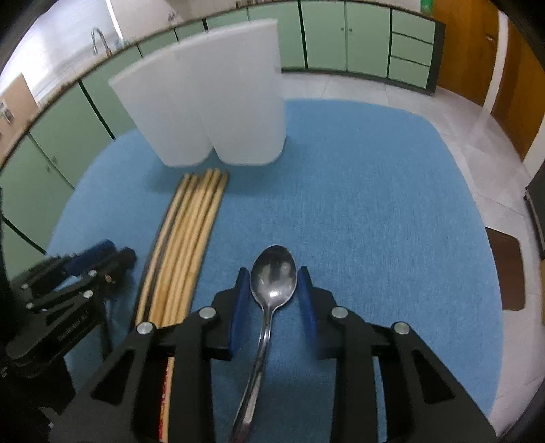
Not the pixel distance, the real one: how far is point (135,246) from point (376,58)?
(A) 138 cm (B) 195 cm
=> B
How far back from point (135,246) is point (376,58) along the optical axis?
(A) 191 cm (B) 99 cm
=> B
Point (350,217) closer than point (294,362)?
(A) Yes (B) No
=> B
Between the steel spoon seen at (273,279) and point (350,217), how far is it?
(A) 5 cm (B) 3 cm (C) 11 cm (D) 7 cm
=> D
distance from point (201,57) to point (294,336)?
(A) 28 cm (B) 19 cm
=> B
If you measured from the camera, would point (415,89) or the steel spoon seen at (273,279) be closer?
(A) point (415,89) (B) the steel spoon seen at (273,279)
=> B
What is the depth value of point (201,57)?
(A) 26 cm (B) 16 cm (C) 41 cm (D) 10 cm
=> D
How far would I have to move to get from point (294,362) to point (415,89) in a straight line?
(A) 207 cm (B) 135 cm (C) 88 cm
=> A
